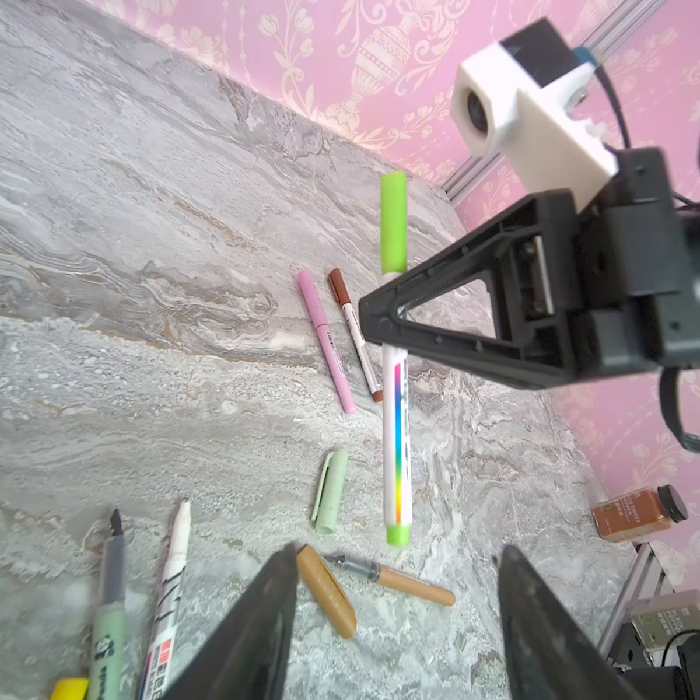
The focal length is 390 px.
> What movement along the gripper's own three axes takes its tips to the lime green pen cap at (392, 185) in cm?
left: 0.0 cm, up: 7.0 cm, forward: 10.5 cm
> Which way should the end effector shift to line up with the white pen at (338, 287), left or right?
left
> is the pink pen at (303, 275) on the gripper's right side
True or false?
false
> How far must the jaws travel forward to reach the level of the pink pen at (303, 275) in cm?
30.6 cm
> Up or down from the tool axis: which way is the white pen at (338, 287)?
down
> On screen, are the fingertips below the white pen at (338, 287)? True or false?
true
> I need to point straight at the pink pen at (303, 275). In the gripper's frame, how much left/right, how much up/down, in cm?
left: 8.7 cm, down: 2.8 cm
